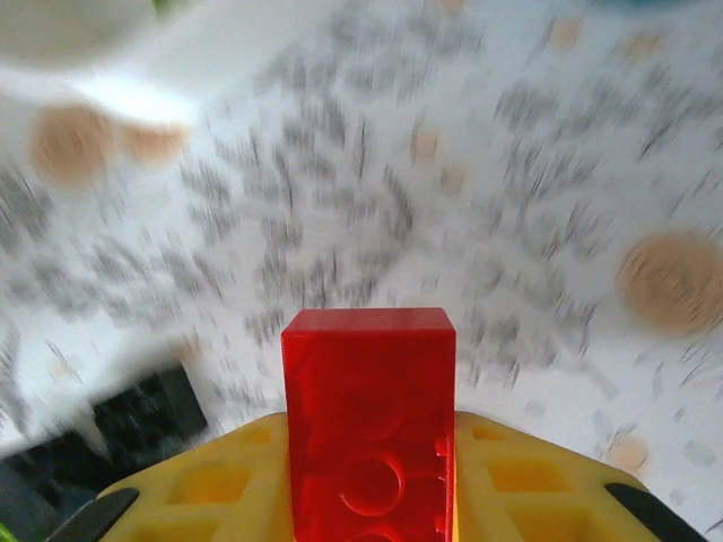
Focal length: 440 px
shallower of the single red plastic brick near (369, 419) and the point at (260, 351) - The single red plastic brick near (369, 419)
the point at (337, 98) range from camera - 7 in
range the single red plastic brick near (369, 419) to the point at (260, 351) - 4 in
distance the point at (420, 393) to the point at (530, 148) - 5 in
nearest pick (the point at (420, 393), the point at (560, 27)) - The point at (420, 393)
